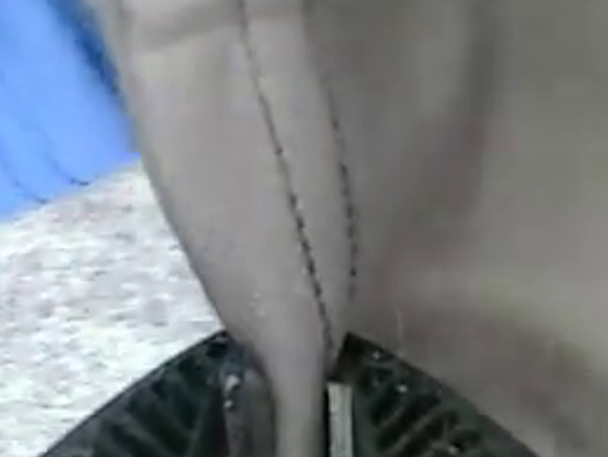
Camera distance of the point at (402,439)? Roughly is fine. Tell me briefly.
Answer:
About 11 cm from the camera.
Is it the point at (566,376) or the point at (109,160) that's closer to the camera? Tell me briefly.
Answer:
The point at (109,160) is the nearer one.
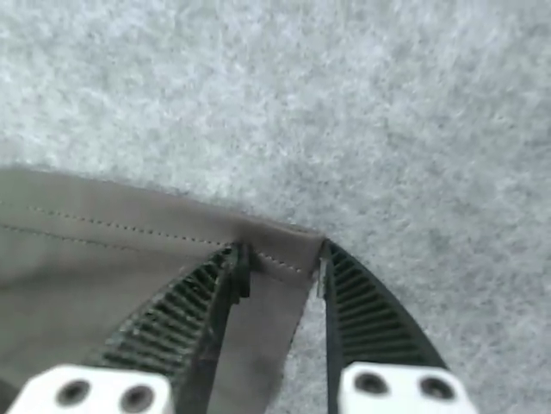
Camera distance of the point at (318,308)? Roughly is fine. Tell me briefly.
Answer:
About 13 cm from the camera.
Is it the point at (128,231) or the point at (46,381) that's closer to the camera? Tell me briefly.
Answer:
The point at (46,381) is the nearer one.
